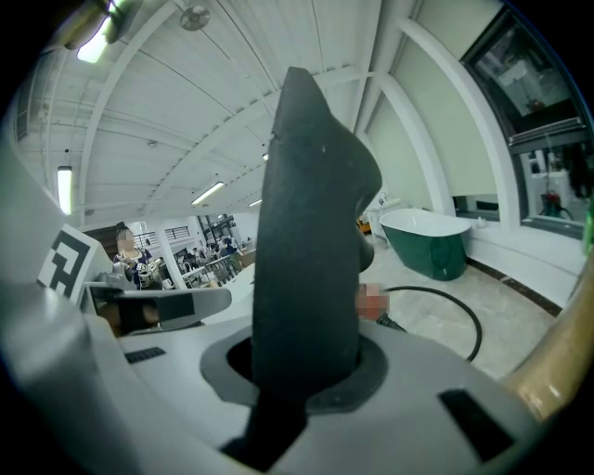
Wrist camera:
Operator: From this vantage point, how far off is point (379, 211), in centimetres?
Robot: 240.1 cm
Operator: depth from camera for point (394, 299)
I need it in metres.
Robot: 1.153 m
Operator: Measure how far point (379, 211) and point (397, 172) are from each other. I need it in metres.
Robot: 0.867 m
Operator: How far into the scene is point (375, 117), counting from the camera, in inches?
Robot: 79.2 in
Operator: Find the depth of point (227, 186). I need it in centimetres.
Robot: 399.7 cm
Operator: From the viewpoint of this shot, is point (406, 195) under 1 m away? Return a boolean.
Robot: false
